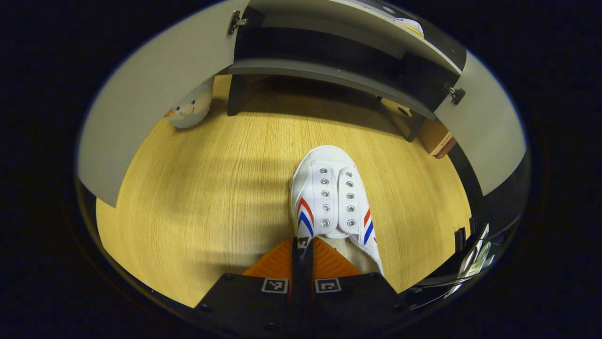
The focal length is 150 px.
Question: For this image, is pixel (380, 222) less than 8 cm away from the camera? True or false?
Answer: False.

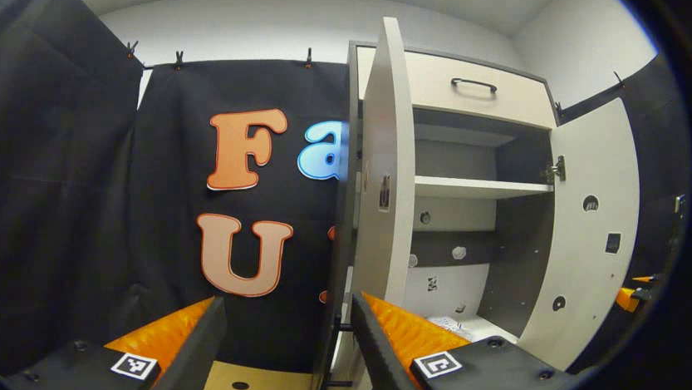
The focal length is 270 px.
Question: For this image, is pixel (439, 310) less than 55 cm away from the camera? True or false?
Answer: False.

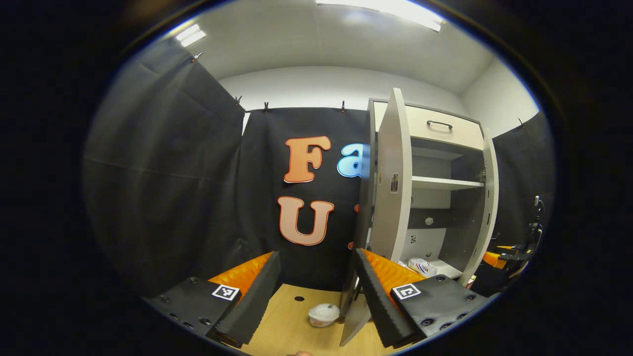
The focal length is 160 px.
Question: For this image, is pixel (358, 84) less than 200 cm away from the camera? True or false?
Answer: True.

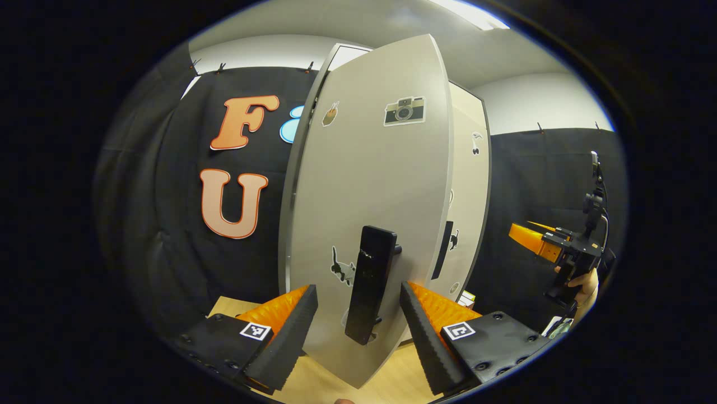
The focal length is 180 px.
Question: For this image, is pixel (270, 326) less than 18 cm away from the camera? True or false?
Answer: True.

